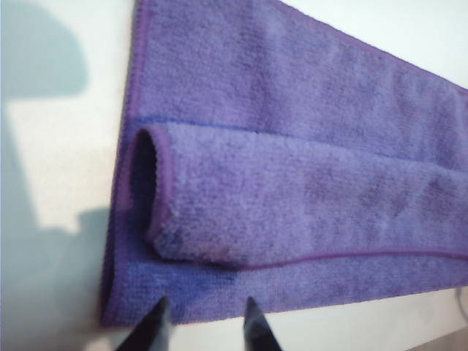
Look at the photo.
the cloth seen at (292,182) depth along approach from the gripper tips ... 61 mm
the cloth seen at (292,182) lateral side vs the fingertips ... right
